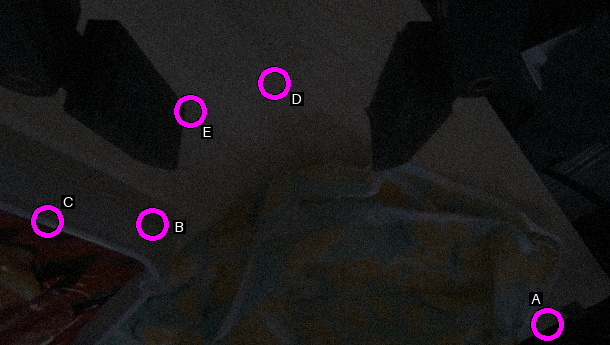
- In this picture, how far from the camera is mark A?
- 39.5 cm.
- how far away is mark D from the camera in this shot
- 18.1 cm.
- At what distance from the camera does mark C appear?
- 16.7 cm.
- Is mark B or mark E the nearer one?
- Mark E.
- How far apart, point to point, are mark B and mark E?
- 9.0 cm.
